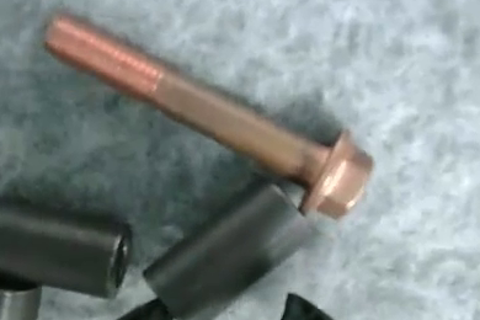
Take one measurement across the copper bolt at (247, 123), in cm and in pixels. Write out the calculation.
Physical size ≈ 7.2 cm
Endpoints: (79, 17), (360, 195)
Apparent size = √((360 − 79)² + (195 − 17)²) = 333 px
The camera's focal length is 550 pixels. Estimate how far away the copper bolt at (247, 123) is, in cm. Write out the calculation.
Depth = focal length × physical size / apparent size = 550 × 7.2 / 333 = 11.9 cm
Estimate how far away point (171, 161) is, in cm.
12.8
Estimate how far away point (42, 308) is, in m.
0.138
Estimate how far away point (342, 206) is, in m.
0.114
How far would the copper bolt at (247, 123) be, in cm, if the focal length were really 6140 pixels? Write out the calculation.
Depth = focal length × physical size / apparent size = 6140 × 7.2 / 333 = 132.8 cm
